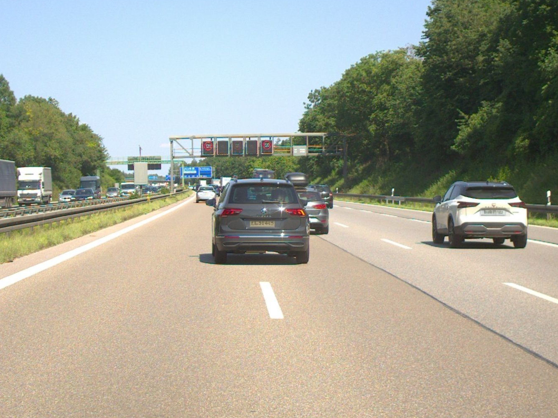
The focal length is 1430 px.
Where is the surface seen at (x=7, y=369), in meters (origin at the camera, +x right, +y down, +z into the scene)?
(-2.19, 1.29, 11.49)

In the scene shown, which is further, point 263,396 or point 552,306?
point 552,306

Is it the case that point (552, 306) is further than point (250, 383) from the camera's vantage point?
Yes

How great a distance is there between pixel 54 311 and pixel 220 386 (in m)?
6.30

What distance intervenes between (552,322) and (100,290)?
6.73 metres

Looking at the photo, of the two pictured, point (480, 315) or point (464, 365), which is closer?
point (464, 365)

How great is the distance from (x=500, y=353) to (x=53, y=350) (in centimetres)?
402

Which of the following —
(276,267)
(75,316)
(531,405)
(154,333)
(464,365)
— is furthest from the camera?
(276,267)

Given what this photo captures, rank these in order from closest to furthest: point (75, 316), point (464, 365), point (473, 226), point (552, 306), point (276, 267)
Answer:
point (464, 365)
point (75, 316)
point (552, 306)
point (276, 267)
point (473, 226)

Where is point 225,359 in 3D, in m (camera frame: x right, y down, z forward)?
(-0.46, 1.29, 12.37)

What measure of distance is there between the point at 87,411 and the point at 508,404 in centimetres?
294

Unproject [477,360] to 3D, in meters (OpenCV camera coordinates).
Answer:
(1.70, 1.29, 12.33)

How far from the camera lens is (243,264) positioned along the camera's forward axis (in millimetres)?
26322

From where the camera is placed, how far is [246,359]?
40.6 ft

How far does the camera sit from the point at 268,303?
710 inches

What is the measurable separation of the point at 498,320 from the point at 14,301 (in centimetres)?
606

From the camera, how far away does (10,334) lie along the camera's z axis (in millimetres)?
14145

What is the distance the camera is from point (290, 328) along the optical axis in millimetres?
14943

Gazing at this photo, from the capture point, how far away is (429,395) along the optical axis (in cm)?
1040

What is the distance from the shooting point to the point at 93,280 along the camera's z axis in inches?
860

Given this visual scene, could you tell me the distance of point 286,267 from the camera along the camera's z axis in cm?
2565

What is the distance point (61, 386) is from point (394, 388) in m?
2.47

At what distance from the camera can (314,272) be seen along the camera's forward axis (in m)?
24.1
